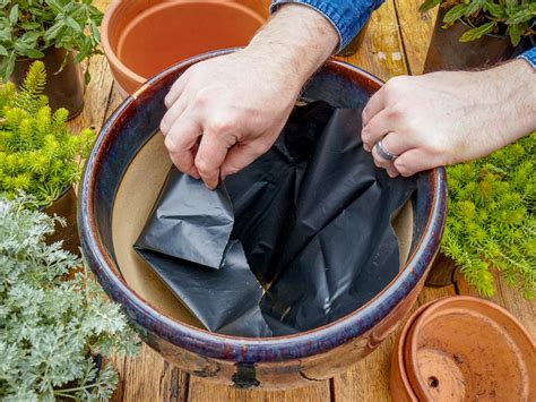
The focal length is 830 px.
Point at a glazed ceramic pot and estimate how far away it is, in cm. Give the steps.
Position in the image: (166, 319)
Opposite edges: (81, 194), (407, 309)
Size in the image = sqrt((407 - 81)^2 + (309 - 194)^2) = 346 px
True size: about 33.1 cm
Depth = focal length * true size / size in the image = 830 * 33.1 / 346 = 79.4 cm
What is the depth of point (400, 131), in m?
0.855
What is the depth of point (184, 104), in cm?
83.6
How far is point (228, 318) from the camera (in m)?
0.844
